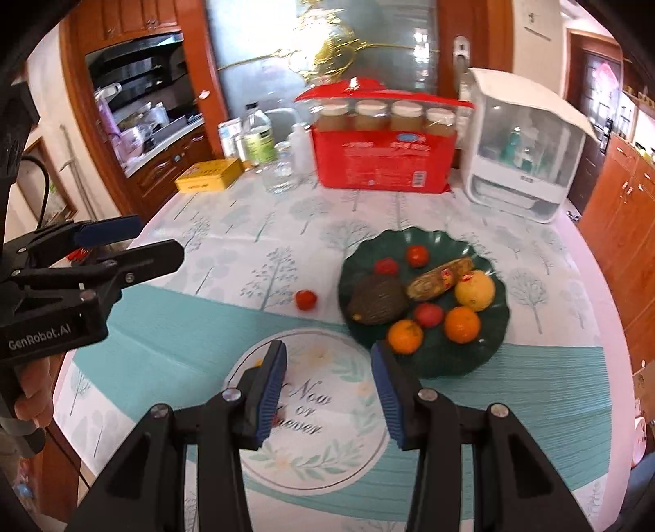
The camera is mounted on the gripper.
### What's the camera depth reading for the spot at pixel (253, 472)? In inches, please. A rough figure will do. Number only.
8

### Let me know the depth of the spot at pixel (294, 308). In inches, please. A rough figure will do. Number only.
13

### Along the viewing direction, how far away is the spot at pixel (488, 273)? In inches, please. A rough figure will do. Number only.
12

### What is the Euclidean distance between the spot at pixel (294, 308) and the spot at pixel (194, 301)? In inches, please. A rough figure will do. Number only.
7

